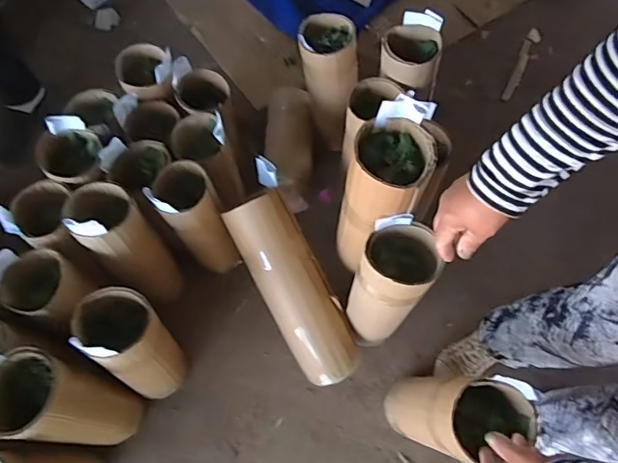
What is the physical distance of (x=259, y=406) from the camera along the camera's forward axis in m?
1.055

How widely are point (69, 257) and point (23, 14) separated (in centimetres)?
95.6

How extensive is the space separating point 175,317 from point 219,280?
0.466 ft

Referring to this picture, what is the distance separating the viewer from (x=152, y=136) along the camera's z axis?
3.395ft

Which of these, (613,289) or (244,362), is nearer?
(613,289)

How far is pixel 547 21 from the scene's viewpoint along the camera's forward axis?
5.232 feet

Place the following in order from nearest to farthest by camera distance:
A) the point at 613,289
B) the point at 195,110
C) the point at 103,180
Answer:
the point at 613,289
the point at 103,180
the point at 195,110

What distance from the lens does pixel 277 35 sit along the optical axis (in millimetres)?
1554

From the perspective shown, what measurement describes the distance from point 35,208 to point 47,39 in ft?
2.613

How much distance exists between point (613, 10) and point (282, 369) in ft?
5.522

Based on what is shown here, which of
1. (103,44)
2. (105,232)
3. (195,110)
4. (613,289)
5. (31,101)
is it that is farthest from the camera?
(103,44)

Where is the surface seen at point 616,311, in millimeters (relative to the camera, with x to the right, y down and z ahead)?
(413, 108, 617)

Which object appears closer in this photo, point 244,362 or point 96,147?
point 96,147

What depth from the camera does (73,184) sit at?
0.918 meters

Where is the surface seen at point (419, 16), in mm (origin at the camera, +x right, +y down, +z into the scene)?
(242, -470, 1003)

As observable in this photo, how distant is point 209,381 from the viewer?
106.3cm

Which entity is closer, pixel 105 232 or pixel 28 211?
pixel 105 232

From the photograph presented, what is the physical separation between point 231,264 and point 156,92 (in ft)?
1.441

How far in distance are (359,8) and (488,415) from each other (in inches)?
56.38

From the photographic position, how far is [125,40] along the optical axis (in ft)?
4.932

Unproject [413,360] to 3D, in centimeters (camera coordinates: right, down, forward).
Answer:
(24.8, 30.7, 109.0)

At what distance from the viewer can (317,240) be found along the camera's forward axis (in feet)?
4.297

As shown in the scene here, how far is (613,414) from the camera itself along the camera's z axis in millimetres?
677
